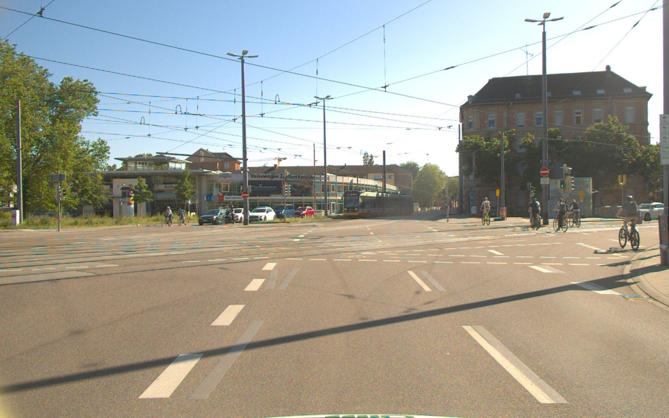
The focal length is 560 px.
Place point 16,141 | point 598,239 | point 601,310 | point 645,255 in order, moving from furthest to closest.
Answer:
point 16,141 → point 598,239 → point 645,255 → point 601,310

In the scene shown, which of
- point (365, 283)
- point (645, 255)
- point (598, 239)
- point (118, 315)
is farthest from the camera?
point (598, 239)

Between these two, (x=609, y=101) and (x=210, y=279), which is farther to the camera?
(x=609, y=101)

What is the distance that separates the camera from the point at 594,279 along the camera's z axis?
40.6 feet

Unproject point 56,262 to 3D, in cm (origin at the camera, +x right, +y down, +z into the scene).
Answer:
(-812, 155, 1611)

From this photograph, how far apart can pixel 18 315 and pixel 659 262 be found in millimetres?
15263

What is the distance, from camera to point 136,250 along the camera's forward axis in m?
20.0

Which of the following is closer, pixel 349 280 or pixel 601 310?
pixel 601 310

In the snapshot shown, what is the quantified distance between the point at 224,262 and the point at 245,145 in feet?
109

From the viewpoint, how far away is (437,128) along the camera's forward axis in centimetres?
3105

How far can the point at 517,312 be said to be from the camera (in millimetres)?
8626

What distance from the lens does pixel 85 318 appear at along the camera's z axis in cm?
805

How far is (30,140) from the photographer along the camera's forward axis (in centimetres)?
5691

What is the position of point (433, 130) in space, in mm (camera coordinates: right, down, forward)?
(5142, -3935, 30923)

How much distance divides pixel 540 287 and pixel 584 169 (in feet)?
216

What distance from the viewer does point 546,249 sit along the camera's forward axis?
780 inches

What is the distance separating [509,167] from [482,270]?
6229 centimetres

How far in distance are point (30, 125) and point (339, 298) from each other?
2293 inches

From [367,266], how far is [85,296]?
22.5 feet

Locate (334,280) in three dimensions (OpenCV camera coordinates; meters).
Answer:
(-0.12, 1.52, 11.88)

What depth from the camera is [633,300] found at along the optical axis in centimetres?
992

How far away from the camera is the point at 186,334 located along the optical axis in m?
7.05

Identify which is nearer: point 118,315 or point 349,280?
point 118,315
